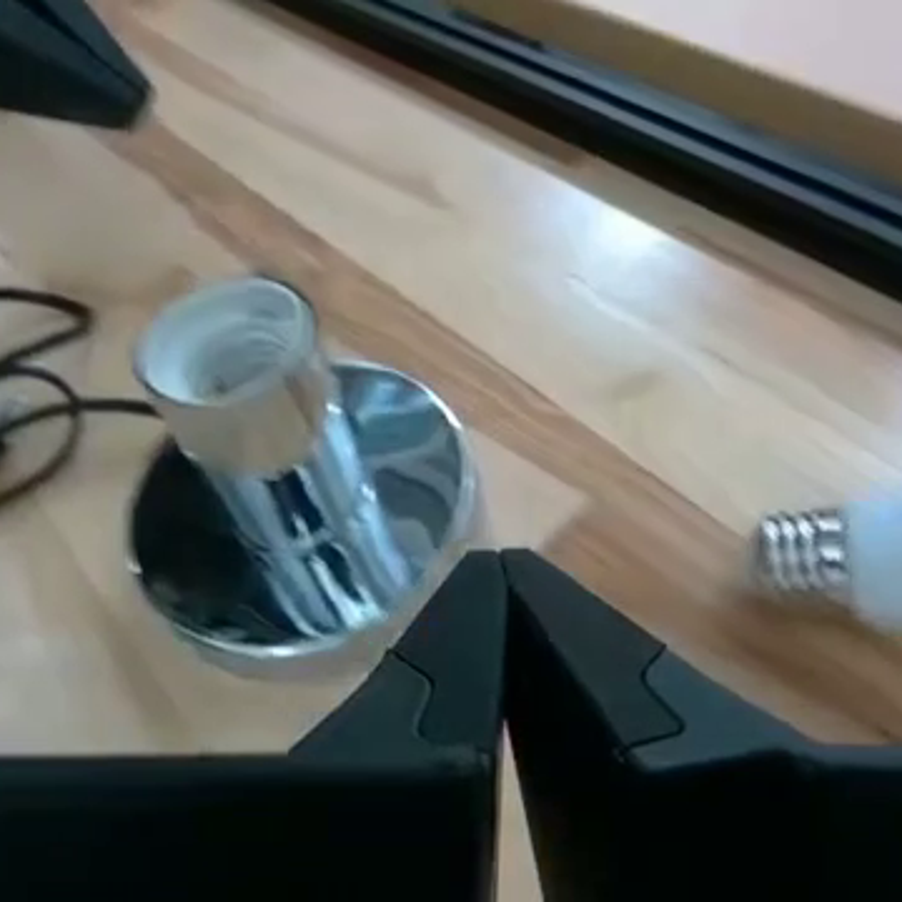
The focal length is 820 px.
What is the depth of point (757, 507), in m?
0.223
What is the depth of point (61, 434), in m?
0.273
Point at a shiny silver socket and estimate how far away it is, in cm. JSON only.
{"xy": [324, 447], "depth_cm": 19.4}
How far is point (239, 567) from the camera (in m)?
0.212
